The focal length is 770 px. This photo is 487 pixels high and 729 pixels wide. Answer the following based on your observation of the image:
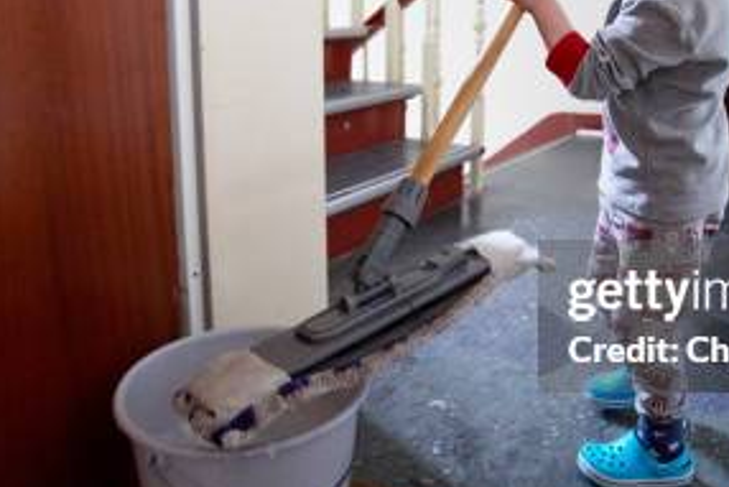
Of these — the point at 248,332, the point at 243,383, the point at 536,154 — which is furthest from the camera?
the point at 536,154

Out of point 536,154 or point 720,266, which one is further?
point 536,154

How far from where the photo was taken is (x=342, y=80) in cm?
234

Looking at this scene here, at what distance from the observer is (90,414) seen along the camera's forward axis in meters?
0.90

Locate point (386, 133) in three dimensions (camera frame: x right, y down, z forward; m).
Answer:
(0.07, -0.33, 2.26)

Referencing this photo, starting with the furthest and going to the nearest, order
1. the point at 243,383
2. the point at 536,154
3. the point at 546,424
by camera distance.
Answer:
the point at 536,154 > the point at 546,424 > the point at 243,383

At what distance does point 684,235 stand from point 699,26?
28 cm

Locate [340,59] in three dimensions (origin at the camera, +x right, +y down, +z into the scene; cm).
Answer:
(-7, -55, 227)

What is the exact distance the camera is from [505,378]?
1.40m

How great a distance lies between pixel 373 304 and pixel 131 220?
29cm

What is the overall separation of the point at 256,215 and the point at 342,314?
26 cm

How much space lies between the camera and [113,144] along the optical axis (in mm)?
849

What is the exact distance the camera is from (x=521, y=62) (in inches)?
138

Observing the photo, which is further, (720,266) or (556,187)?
(556,187)

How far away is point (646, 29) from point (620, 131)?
0.51 ft

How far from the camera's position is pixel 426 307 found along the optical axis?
91 cm

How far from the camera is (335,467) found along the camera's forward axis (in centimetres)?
84

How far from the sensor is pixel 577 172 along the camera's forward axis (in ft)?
9.33

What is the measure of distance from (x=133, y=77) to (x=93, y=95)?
0.06 meters

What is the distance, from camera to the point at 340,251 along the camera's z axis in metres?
1.90

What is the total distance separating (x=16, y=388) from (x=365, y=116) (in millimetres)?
1482

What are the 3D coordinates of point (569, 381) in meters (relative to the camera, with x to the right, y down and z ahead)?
(0.36, 0.24, 1.39)

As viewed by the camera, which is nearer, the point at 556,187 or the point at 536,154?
the point at 556,187
